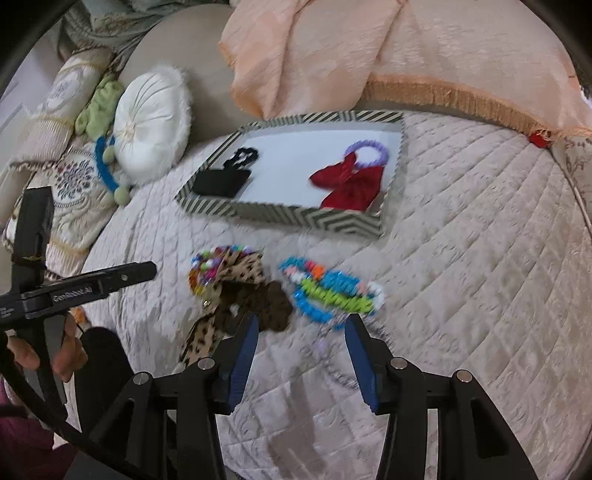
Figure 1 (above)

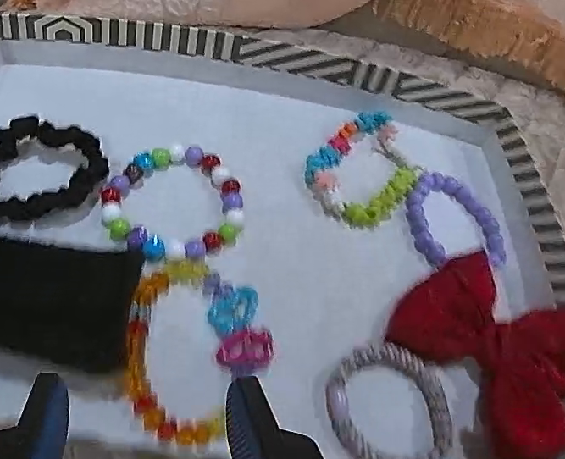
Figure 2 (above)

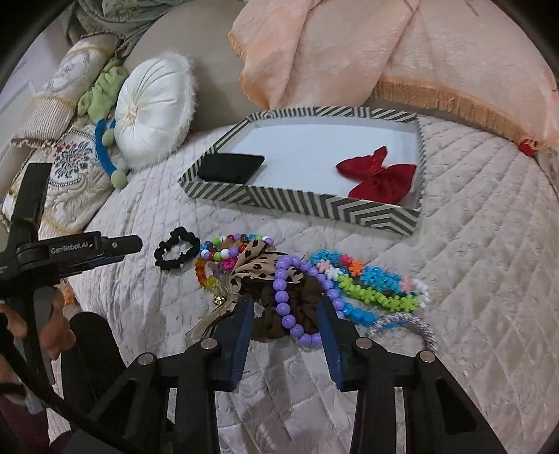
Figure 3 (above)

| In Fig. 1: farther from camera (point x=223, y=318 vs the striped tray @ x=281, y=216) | the striped tray @ x=281, y=216 |
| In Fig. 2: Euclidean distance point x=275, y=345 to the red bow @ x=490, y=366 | 10.0 centimeters |
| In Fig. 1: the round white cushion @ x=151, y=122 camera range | 42.8 centimeters |
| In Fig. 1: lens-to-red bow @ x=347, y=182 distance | 23.4 centimeters |
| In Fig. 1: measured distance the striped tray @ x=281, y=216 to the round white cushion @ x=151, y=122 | 52.5 centimeters |
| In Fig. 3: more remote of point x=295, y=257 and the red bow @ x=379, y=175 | the red bow @ x=379, y=175 |
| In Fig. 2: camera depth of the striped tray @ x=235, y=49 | 29.1 centimeters |
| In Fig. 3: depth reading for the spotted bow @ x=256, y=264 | 17.0 centimeters |
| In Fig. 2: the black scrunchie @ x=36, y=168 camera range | 23.7 centimeters |
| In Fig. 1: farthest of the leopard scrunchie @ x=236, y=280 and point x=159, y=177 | point x=159, y=177 |
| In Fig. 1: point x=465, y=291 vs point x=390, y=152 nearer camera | point x=465, y=291 |
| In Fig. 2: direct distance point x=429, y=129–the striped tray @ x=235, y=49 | 13.6 centimeters |
